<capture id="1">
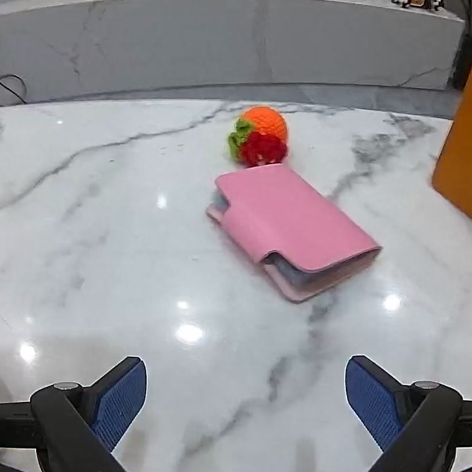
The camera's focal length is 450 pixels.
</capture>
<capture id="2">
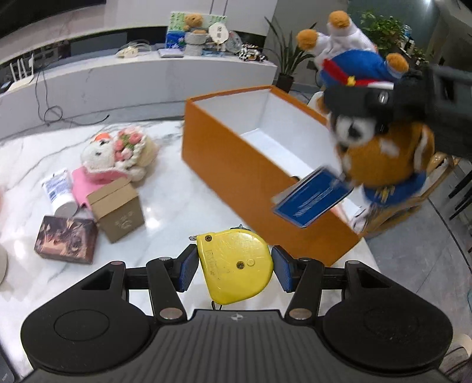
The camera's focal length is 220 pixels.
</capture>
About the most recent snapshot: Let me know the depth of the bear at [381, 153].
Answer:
3.6 inches.
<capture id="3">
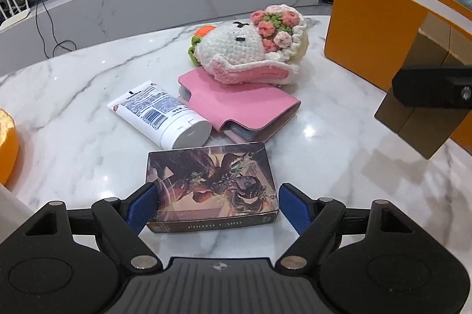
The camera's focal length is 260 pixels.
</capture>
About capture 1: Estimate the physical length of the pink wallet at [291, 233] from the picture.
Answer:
4.0 inches.
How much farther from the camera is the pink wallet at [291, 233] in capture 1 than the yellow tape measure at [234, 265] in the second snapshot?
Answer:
5.7 inches.
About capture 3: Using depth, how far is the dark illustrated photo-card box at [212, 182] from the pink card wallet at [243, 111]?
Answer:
2.7 inches.
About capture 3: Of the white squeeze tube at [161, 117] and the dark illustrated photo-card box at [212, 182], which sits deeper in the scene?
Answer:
The white squeeze tube.
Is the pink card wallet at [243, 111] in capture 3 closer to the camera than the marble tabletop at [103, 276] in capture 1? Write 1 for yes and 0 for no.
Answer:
1
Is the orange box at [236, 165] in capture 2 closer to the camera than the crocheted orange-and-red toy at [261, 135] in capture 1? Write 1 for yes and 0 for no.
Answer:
1
